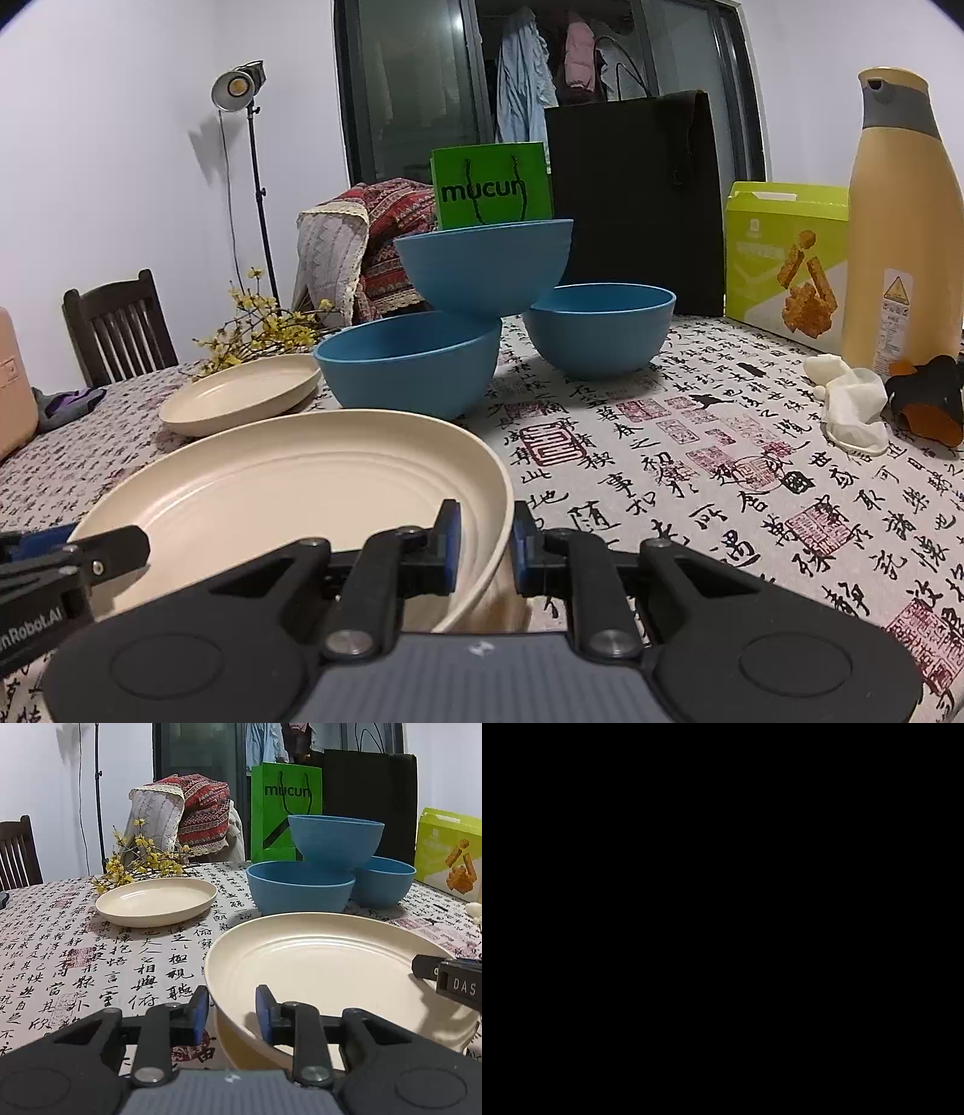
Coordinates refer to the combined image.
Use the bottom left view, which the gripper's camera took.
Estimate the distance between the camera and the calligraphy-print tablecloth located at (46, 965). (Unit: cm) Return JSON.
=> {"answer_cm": 29.0}
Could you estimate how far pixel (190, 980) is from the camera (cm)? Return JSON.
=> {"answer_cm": 27.8}
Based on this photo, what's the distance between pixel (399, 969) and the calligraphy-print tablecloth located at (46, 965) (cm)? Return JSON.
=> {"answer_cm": 38.9}
